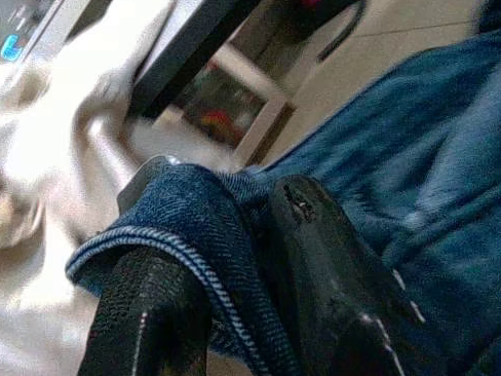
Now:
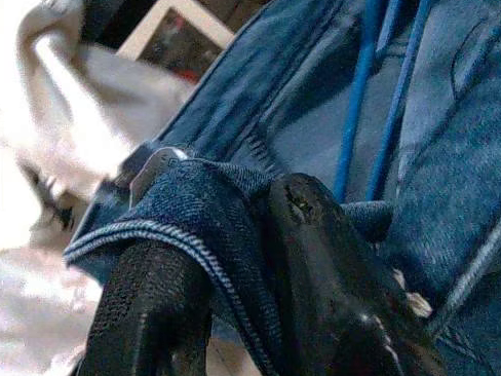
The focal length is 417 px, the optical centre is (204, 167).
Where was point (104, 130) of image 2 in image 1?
hidden
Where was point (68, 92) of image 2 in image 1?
[115, 170]
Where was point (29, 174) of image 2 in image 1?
[74, 237]
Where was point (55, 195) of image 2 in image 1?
hidden
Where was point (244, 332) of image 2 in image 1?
on the gripper
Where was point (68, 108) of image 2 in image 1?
[115, 184]
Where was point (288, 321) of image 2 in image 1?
on the gripper
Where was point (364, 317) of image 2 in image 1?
on the gripper
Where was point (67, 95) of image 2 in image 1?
[114, 172]
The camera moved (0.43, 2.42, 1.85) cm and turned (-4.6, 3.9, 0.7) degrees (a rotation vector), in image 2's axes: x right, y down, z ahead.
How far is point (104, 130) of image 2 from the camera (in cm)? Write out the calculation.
In image 1: hidden, so can't triangulate
Depth ≈ 23.7 cm
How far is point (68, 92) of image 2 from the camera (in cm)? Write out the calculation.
In image 1: (115, 170)
Lens distortion: small
Without the rotation = (115, 170) rotated by (4.6, -3.9, -0.7) degrees = (84, 138)
Disparity in y = 138 - 92 = 46 px
Pixels from centre = 138 - 167 = -29 px
Depth = (focal length * move down - pixels from centre * move ahead) / disparity = (417 * 2.42 - (-29) * 1.85) / 46 = (1009.14 - (-53.65)) / 46 = 1062.79 / 46 = 23.1 cm
